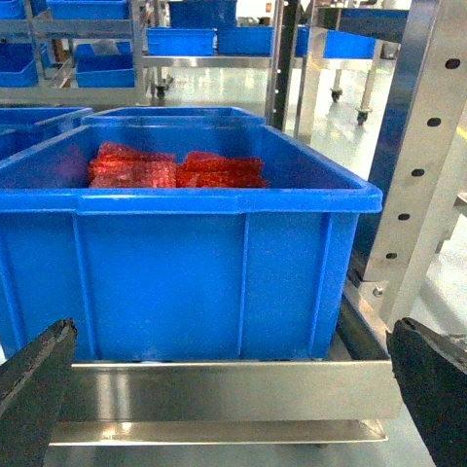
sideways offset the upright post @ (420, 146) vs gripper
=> 7.9 inches right
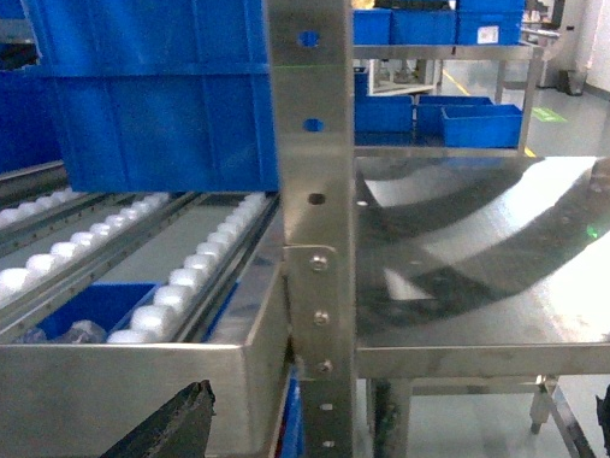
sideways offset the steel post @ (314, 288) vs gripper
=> 1.8 inches left
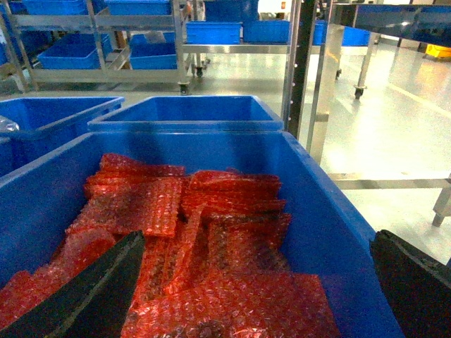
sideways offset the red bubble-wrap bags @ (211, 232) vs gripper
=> 1.5 inches left
